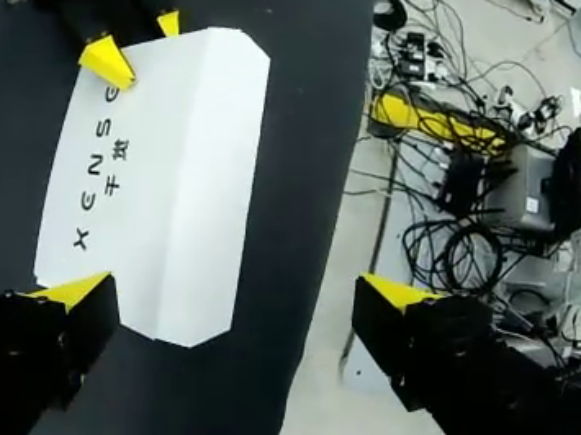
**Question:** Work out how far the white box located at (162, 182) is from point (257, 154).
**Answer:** 0.116 meters

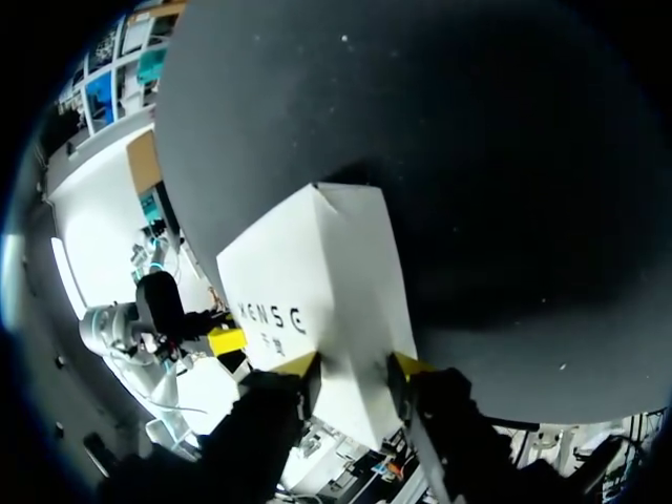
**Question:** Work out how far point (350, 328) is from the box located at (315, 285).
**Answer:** 0.023 meters

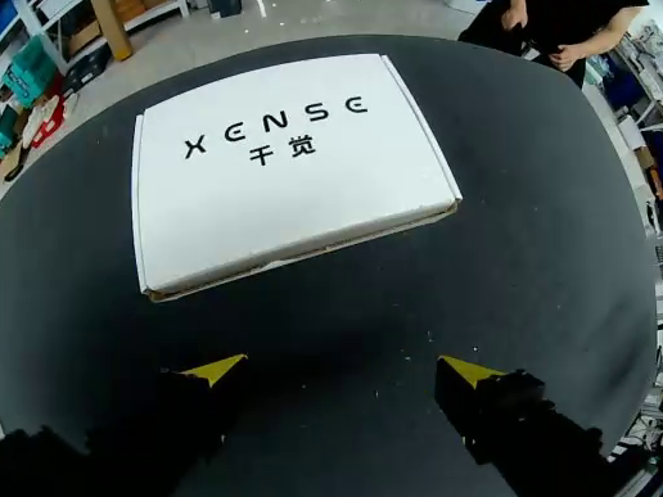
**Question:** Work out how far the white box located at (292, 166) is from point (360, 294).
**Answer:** 0.092 meters

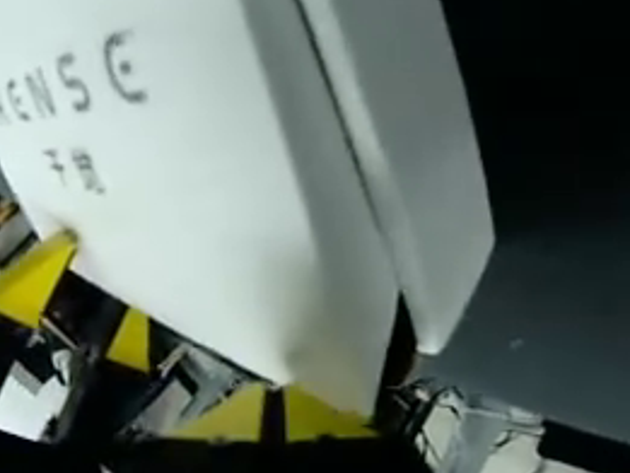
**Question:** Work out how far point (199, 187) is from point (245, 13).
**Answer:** 0.044 meters

